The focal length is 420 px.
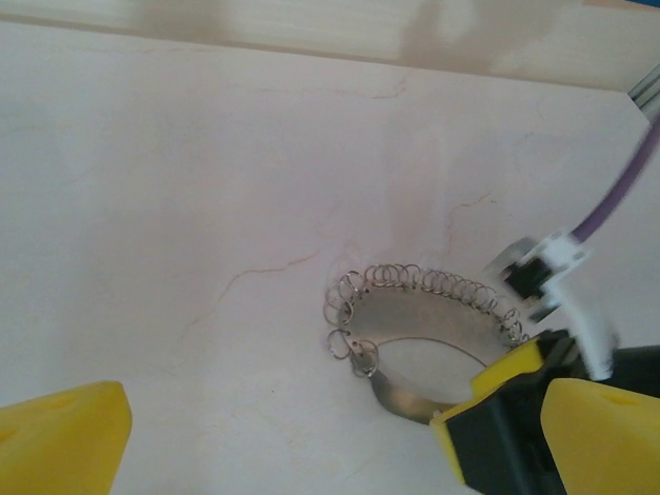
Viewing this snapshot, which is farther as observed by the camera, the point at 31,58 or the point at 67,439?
the point at 31,58

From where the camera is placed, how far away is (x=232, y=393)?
28.5 cm

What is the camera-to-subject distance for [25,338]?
0.873ft

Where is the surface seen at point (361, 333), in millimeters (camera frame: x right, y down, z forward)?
(25, 69, 335)

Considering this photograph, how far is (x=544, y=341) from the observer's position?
0.27 metres

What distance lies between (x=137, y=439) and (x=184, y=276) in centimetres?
11.6

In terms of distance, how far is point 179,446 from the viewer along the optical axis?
0.26 metres

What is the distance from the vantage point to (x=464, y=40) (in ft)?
1.83

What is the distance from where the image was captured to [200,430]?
0.879 feet

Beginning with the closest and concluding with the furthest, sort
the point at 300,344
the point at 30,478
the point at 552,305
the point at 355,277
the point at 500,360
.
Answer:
1. the point at 30,478
2. the point at 552,305
3. the point at 500,360
4. the point at 300,344
5. the point at 355,277

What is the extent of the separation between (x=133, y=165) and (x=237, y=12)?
0.745 feet

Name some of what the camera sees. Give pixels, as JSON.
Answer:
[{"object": "keyring", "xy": [413, 311]}]

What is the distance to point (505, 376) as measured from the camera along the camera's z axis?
11.12 inches

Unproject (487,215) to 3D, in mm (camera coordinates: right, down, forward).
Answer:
(172, -35, 451)

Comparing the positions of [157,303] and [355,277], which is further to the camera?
[355,277]

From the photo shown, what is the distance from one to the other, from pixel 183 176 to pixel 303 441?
24.0 centimetres

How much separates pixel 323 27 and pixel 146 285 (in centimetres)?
37.3

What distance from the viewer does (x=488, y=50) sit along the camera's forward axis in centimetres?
58.1
